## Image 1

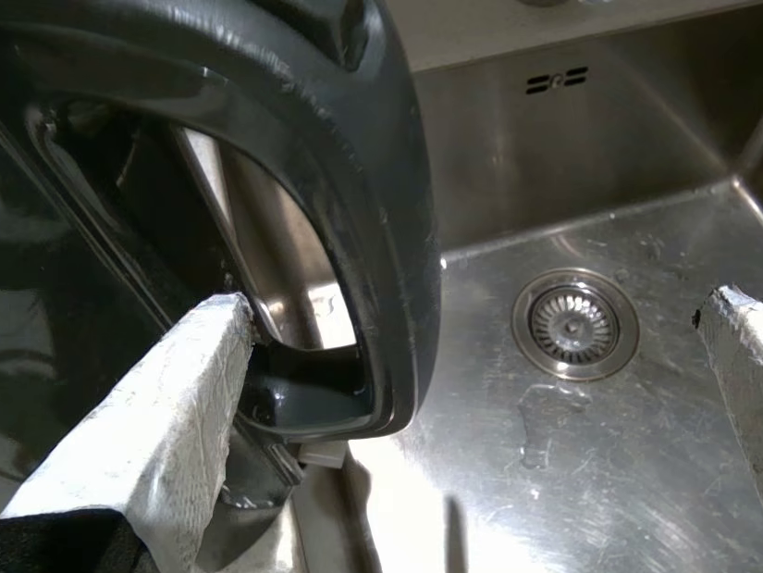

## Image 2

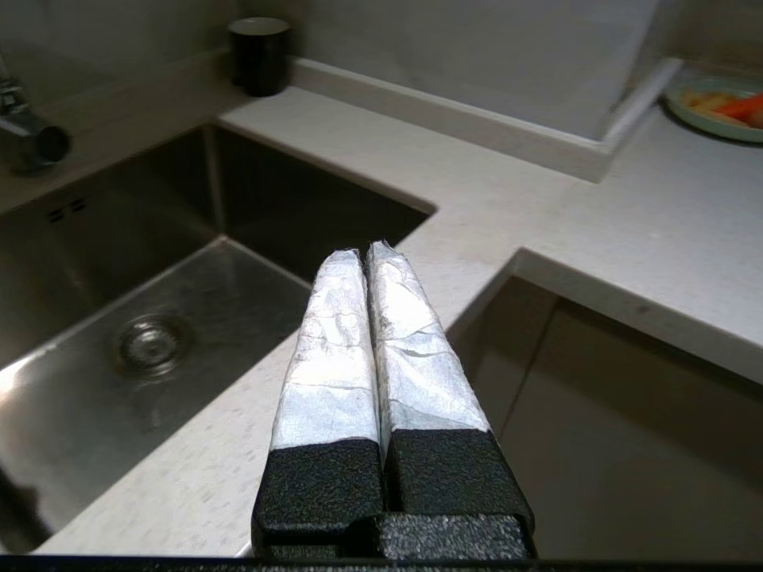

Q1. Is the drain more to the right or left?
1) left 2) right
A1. 1

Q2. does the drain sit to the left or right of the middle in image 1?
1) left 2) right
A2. 2

